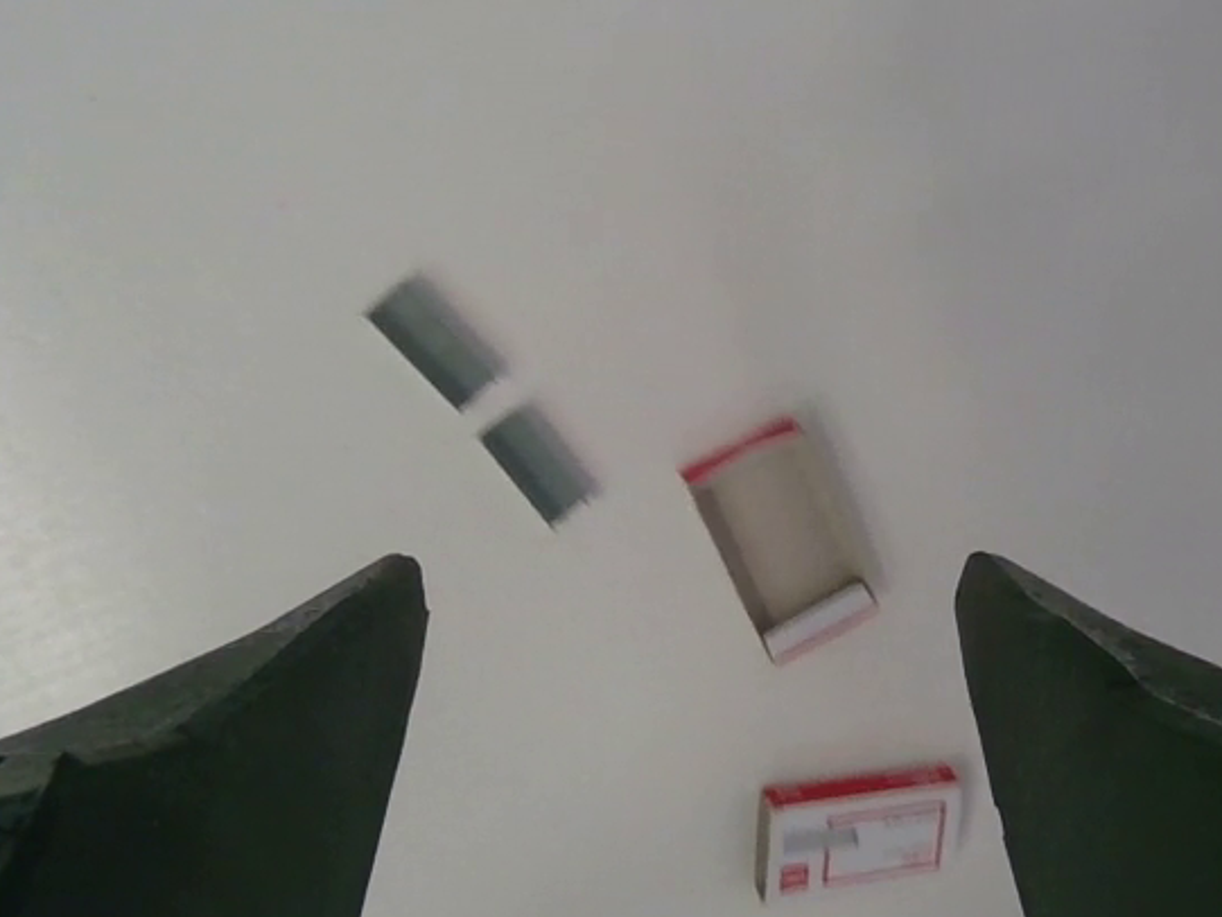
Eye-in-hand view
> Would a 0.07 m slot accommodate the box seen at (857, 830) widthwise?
yes
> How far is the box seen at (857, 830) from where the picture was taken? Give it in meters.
0.321
